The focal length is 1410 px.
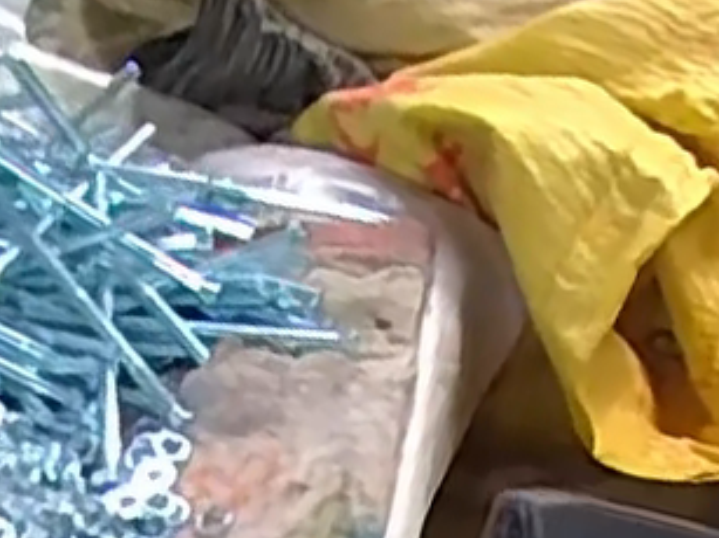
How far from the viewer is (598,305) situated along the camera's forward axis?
1.877 ft

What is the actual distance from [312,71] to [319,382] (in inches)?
9.27

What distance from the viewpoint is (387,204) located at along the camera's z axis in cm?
65.3

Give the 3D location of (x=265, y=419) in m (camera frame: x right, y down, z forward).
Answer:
(-0.033, 0.056, 0.527)

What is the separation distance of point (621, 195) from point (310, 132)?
0.194 meters

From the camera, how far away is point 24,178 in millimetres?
577

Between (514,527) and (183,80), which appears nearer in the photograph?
(514,527)

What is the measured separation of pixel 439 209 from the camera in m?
0.657

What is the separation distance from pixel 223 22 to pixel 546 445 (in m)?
0.276

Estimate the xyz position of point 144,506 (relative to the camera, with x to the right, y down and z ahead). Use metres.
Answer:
(-0.073, 0.082, 0.499)

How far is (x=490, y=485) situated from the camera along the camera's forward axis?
77.7 cm

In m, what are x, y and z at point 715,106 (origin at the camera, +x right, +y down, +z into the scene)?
(0.171, -0.079, 0.669)

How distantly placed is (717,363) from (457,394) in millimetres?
175

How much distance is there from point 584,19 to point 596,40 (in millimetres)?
12

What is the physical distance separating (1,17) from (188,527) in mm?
591

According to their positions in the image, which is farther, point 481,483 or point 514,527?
point 481,483

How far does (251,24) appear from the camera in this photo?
0.713 meters

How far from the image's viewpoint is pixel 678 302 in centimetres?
72.8

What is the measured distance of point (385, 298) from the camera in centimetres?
58.8

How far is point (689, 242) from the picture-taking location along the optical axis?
71.6cm
